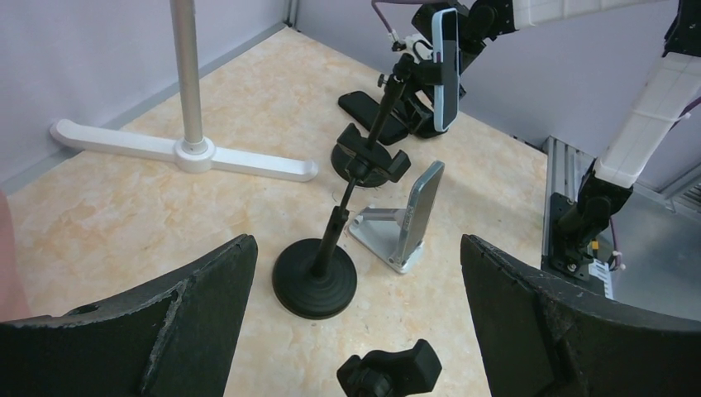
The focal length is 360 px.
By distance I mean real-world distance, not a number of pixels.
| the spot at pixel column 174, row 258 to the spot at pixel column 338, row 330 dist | 9 inches |
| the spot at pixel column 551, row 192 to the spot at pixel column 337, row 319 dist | 21 inches |
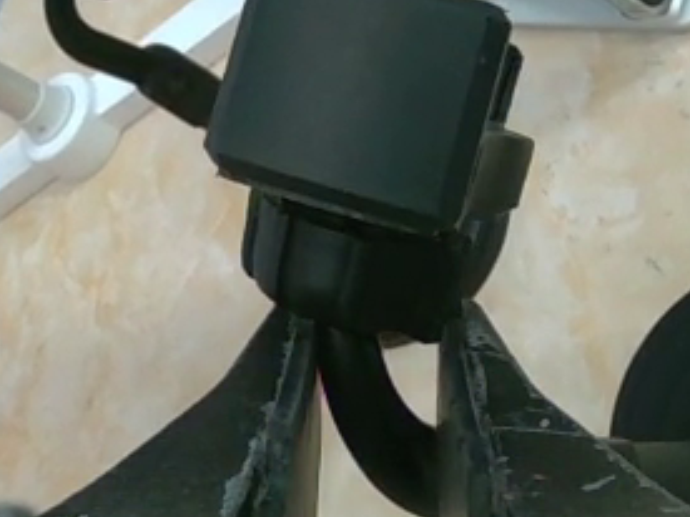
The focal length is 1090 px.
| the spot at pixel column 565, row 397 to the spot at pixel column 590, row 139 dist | 4 inches |
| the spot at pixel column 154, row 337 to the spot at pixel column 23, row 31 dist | 11 inches |
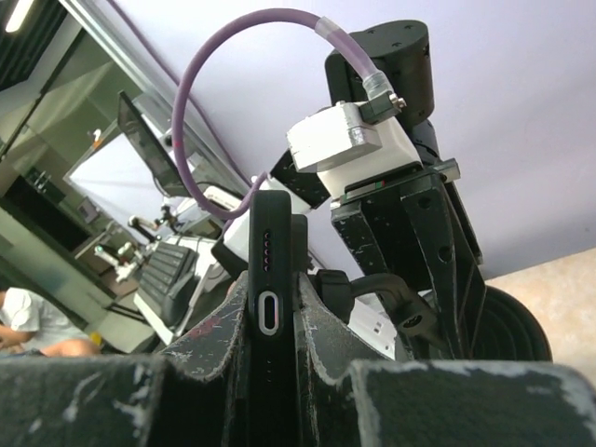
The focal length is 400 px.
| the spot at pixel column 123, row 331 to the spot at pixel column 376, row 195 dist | 161 inches |
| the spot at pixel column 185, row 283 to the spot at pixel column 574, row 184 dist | 27 inches |
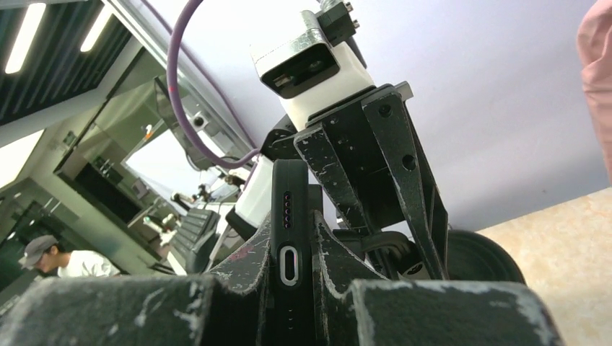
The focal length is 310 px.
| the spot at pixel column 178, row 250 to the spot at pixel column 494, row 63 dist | 32 inches |
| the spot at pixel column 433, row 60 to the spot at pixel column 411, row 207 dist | 20 inches |
